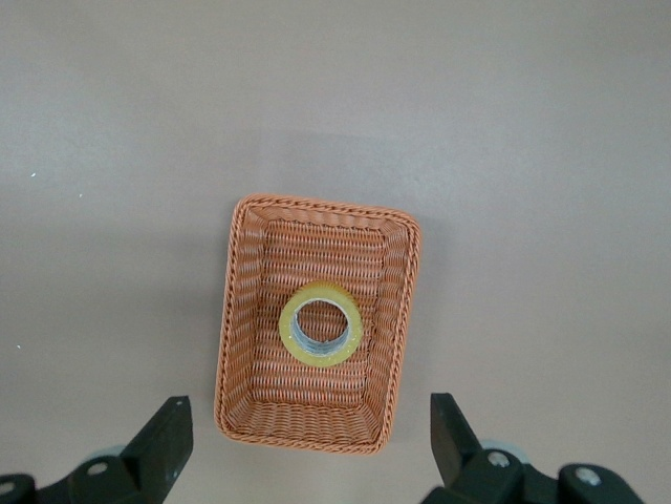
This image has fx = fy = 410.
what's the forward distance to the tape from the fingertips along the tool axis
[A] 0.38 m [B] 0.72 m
[A]
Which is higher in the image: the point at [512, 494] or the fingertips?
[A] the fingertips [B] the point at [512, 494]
[A]
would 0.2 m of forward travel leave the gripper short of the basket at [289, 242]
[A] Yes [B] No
[A]
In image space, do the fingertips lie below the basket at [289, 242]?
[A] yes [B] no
[A]
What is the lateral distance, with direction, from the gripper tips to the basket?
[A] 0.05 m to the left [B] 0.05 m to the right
[A]
